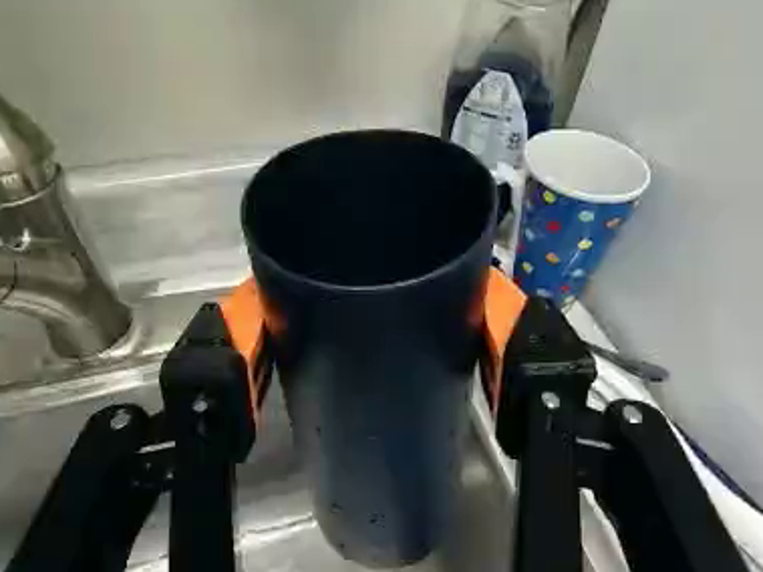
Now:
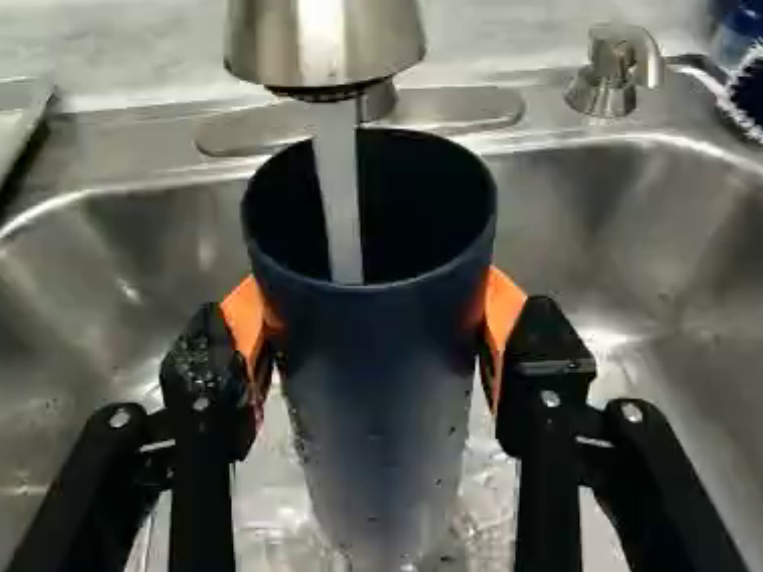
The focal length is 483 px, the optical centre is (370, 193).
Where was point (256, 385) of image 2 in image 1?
on the gripper
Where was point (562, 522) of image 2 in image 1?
on the gripper
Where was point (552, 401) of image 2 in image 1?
on the gripper
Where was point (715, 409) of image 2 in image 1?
out of view
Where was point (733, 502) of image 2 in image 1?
out of view
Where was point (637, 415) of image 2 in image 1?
on the gripper
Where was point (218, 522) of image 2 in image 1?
on the gripper
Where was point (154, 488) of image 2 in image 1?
on the gripper
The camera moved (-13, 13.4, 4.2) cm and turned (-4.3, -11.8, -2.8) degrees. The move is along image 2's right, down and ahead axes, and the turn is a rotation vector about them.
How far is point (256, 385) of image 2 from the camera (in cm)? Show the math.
In image 1: it moves with the camera, so can't triangulate
Depth by eye ≈ 13.8 cm
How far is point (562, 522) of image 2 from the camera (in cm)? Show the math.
In image 1: it moves with the camera, so can't triangulate
Depth by eye ≈ 9.5 cm
